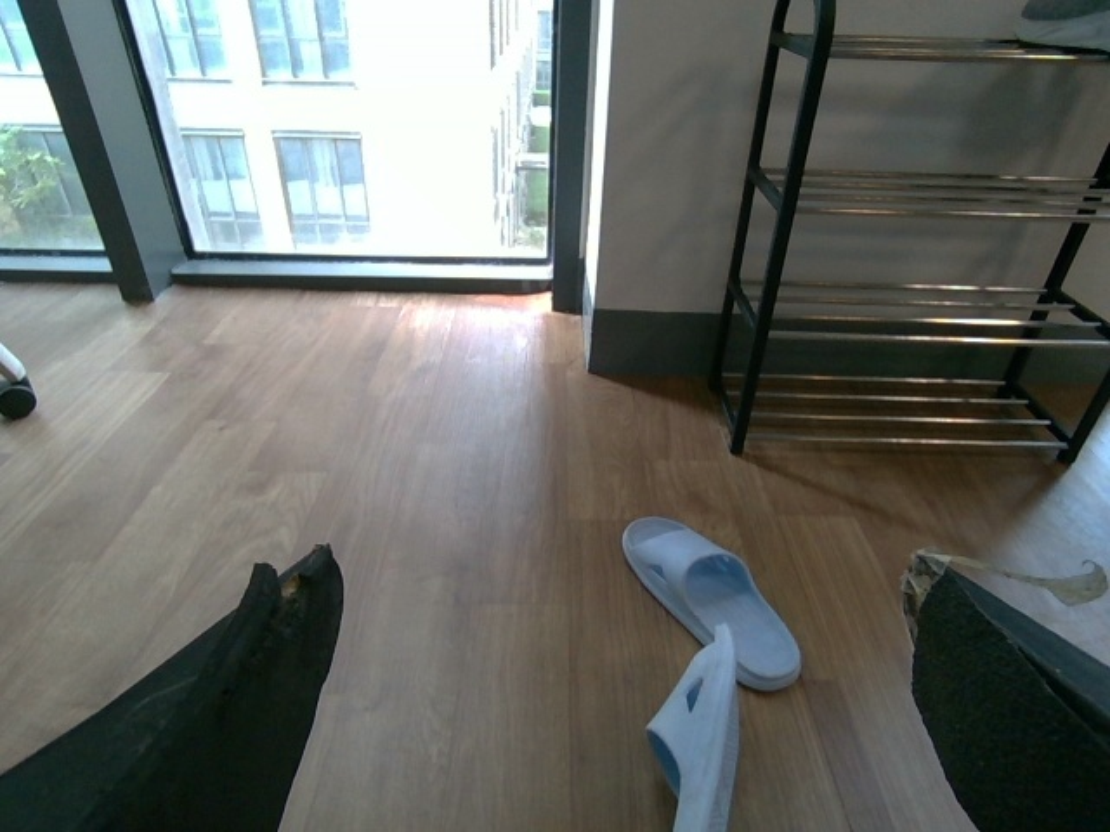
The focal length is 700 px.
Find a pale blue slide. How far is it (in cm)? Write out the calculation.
Pixel: (703, 585)
Endpoints: (640, 519), (795, 677)
Size in pixels = sqrt((795 - 640)^2 + (677 - 519)^2) = 221 px
True size ≈ 24.1 cm
Distance from the camera = focal length * true size / size in pixels = 700 * 24.1 / 221 = 76.3 cm
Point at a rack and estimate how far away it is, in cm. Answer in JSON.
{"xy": [1003, 415], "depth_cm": 105.0}
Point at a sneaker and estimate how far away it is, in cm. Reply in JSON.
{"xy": [1065, 30], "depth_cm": 72.4}
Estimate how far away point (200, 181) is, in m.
1.574
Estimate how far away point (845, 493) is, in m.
0.877
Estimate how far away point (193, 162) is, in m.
1.555
